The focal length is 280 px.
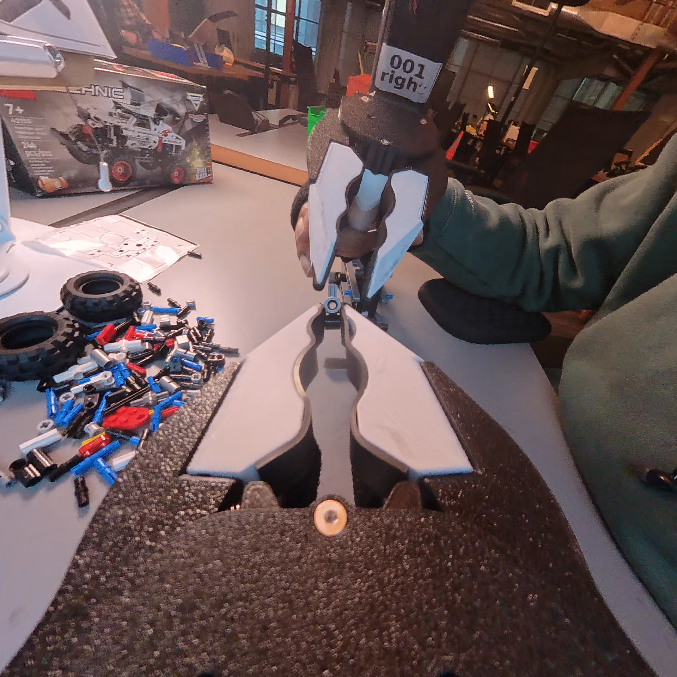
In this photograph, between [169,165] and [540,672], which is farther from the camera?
[169,165]

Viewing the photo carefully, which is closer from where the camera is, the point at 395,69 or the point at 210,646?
the point at 210,646

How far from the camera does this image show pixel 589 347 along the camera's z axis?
0.279m

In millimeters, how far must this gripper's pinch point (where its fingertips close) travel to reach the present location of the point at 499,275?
298

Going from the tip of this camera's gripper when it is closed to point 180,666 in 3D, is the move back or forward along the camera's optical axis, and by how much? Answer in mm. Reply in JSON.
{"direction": "back", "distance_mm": 116}

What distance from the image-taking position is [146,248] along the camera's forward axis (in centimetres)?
33.5

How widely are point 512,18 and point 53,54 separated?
6.970 m

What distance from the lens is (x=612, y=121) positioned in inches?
36.85

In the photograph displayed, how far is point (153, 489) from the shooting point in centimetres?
6.0

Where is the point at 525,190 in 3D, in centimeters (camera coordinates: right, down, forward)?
(77.1, -61.1, 117.1)

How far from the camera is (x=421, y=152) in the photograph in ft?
0.624

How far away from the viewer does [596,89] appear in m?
4.771

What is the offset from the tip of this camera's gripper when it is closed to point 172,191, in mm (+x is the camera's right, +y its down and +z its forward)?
(-280, -233, 327)

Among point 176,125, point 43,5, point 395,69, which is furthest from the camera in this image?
point 176,125

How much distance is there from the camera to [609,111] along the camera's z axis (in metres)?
0.961

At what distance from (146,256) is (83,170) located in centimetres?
20.2

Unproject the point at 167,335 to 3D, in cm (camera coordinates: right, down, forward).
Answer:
(-14.9, -0.3, 24.8)

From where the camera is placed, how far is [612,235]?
30.5cm

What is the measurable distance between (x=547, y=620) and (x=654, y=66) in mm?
7795

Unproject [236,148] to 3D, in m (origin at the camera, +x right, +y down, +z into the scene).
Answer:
(-0.231, -0.432, 0.645)

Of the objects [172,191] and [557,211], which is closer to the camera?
[557,211]

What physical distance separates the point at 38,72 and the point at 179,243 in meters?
0.171

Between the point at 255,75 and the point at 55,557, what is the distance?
175.96 inches

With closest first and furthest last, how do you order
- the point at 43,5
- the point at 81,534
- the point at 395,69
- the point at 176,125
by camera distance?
the point at 81,534 → the point at 395,69 → the point at 43,5 → the point at 176,125

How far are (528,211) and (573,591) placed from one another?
0.431m

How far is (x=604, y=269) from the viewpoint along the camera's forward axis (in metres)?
0.328

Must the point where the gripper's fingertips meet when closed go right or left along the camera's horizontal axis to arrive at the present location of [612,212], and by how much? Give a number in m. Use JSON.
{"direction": "right", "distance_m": 0.300}
